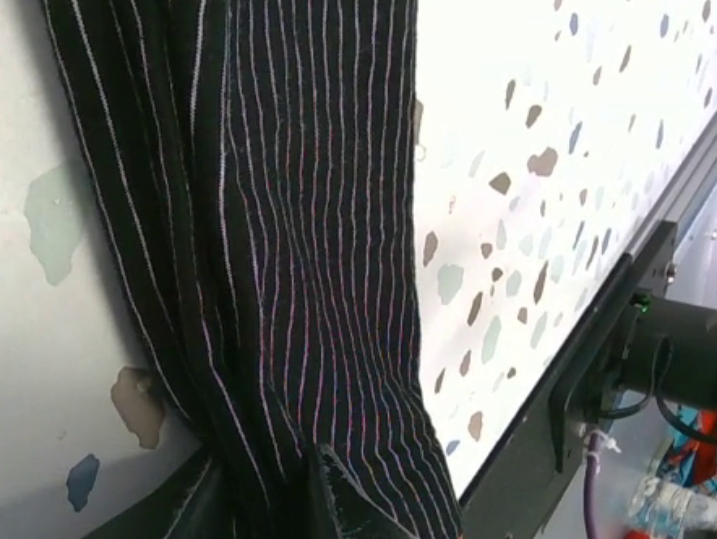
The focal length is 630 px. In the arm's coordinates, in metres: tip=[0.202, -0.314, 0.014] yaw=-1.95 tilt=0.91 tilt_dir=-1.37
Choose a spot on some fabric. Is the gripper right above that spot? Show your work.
Fabric: pixel (237, 85)
Where the gripper would land: (266, 455)
Offset right in the image ≈ -0.006 m
Offset up in the image ≈ 0.079 m
Image right, in the arm's axes = (cos(yaw), sin(yaw)) = (cos(-1.95), sin(-1.95)) = (-0.370, -0.929)
Image up, in the arm's axes = (-sin(yaw), cos(yaw)) = (0.929, -0.370)
Move = offset right * image right + offset up * image up = -0.006 * (-0.370, -0.929) + 0.079 * (0.929, -0.370) = (0.076, -0.024) m
Target = tip + move = (0.202, -0.314) + (0.076, -0.024) = (0.278, -0.338) m
Distance to move = sqrt(0.076^2 + (-0.024)^2) = 0.080 m
Lined up (within 0.02 m)? 0.080 >= 0.02, so no
